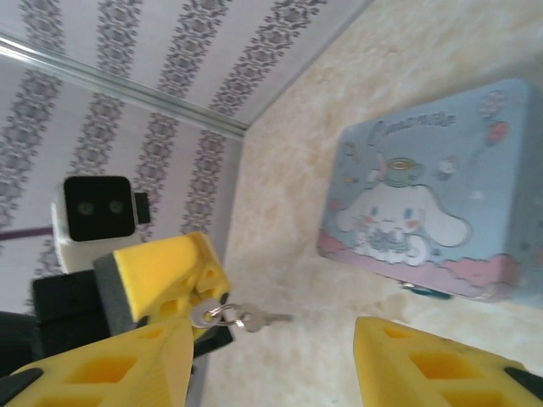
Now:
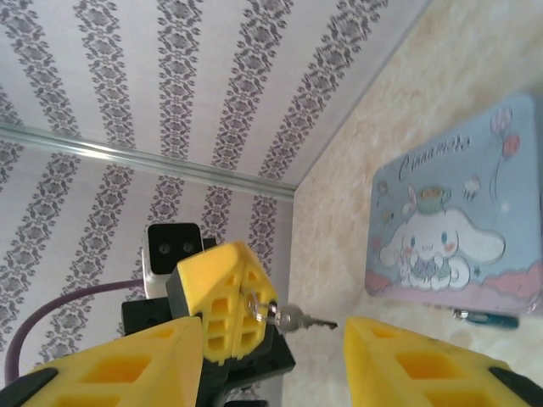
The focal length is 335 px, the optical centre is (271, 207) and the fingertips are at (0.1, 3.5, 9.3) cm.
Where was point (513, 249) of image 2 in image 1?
[477, 239]
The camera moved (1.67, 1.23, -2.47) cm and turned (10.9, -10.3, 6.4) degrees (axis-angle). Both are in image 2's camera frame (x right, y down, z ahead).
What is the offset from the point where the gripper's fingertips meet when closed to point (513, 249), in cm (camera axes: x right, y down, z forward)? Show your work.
Match in image 1: (477, 239)
Lens distortion: small
With the camera's turn undone = (477, 239) rotated by (-10.9, 10.3, -6.4) degrees = (588, 283)
Shift in x = 588 - 513 = 75 px
Pixels from centre = 588 - 271 = 317 px
Depth = (focal length · move right - pixels from centre · move ahead) / shift = (335 · 1.67 - 317 · (-2.47)) / 75 = (559.45 - (-782.99)) / 75 = 1342.44 / 75 = 17.9 cm
Right of the camera ≈ 13.1 cm
Down from the camera ≈ 2.3 cm
Offset = (right, down, depth) - fingertips = (13.1, 2.3, 17.9) - (0.1, 3.5, 9.3) = (13.0, -1.2, 8.6) cm
Between the fingers? no
